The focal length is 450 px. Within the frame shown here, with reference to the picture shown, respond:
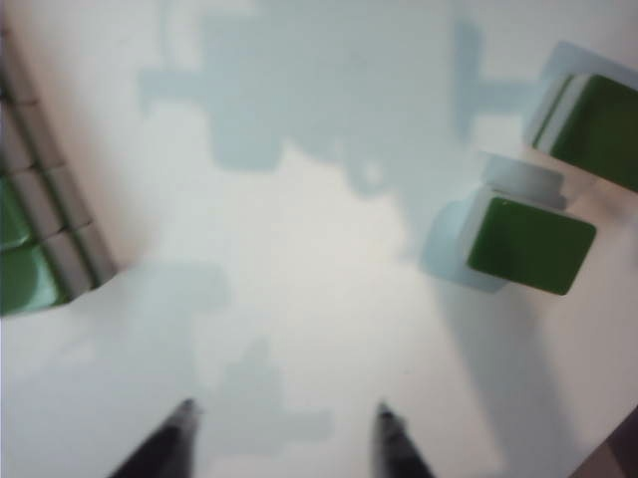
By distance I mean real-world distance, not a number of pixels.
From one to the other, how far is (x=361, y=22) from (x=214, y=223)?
0.124 meters

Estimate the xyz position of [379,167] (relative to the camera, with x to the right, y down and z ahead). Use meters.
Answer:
(0.026, -0.036, 0.226)

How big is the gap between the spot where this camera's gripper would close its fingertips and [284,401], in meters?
0.192

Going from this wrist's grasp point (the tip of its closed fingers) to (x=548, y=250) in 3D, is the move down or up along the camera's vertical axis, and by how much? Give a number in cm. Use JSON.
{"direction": "up", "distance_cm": 3.4}

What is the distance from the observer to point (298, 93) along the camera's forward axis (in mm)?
218

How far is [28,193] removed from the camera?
21.0cm

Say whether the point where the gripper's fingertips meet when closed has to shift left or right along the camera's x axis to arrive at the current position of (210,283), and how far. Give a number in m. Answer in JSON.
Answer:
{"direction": "left", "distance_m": 0.057}

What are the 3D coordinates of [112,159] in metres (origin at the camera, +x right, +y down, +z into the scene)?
(-0.113, -0.042, 0.238)

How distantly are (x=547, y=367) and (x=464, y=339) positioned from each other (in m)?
0.049

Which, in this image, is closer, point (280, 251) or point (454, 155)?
point (454, 155)

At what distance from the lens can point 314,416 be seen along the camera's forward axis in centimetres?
27.8

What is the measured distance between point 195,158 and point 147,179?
3.0 cm

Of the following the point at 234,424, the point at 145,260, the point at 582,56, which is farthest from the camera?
the point at 234,424

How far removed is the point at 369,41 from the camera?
20.7cm

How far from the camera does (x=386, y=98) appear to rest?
0.215 metres

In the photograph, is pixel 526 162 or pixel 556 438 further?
pixel 556 438

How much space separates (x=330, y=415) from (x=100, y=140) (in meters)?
0.203

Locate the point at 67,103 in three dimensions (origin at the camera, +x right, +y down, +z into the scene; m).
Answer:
(-0.132, -0.070, 0.231)

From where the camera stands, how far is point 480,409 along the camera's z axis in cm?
26.4

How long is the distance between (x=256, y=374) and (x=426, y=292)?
0.113 metres

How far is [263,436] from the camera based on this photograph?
286 millimetres

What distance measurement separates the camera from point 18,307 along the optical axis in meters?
0.220

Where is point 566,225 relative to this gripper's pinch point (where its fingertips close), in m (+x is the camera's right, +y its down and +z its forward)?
(0.105, -0.044, 0.088)

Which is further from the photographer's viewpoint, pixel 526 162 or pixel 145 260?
pixel 145 260

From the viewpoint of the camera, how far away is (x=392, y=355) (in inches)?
10.19

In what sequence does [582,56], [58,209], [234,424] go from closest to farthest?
1. [582,56]
2. [58,209]
3. [234,424]

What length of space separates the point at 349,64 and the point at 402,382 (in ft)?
0.580
